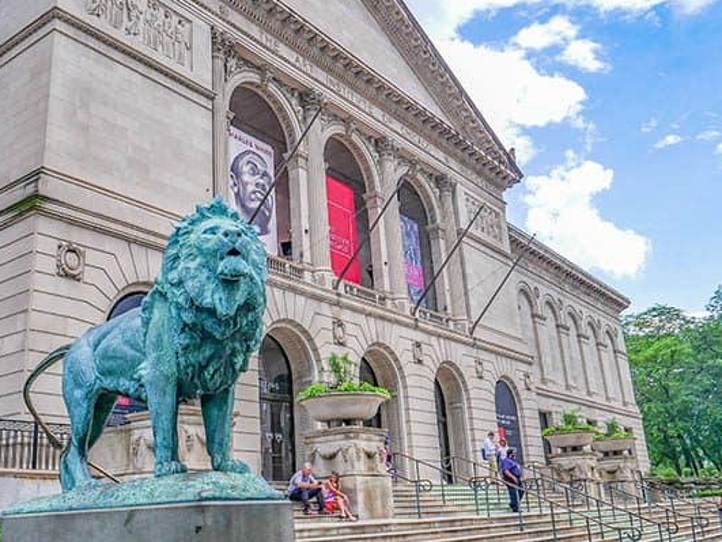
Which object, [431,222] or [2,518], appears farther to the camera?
[431,222]

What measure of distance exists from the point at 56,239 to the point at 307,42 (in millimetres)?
13420

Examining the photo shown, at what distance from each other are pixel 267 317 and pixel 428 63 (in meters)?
17.8

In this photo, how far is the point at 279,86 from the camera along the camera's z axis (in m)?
25.4

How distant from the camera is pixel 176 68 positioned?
2082 cm

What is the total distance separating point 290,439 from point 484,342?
1224 centimetres

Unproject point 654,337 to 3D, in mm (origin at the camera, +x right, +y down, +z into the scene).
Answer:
(23159, 5229, 63618)

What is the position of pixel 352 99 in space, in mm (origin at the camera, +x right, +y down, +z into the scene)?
(-321, -6378, 28628)

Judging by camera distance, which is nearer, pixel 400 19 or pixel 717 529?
pixel 717 529

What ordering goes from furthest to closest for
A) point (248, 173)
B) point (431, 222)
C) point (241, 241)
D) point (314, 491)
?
point (431, 222) > point (248, 173) > point (314, 491) > point (241, 241)

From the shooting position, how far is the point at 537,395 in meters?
41.7

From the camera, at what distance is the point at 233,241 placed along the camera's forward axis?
210 inches

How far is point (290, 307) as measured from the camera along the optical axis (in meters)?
22.7

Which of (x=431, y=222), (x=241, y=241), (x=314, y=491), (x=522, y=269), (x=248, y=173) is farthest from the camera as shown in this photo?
(x=522, y=269)

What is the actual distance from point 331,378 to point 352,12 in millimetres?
15805

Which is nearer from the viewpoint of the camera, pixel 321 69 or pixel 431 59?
pixel 321 69

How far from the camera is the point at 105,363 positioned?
5985 millimetres

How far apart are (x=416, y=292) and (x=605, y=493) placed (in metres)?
9.89

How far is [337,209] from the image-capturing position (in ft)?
88.8

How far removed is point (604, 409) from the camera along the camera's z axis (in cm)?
4983

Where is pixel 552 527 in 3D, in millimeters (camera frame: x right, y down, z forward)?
(4128, 5567, 17373)

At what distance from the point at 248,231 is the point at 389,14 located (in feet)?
97.3

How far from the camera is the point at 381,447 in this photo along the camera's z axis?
55.5ft
